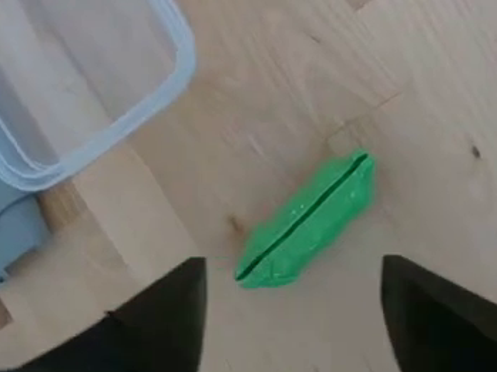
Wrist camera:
Depth-wise, along the approach, the green pod lies in front of the fingers by 0.11 meters.
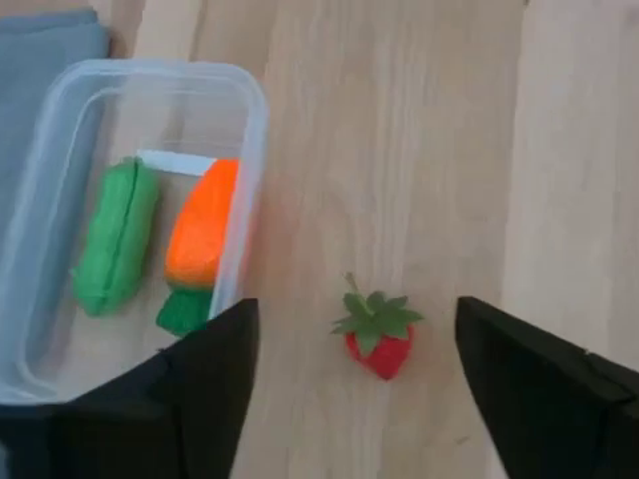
Depth-wise, along the approach, the green elongated toy pod @ 107,273 lies in front of the fingers by 0.11 meters.
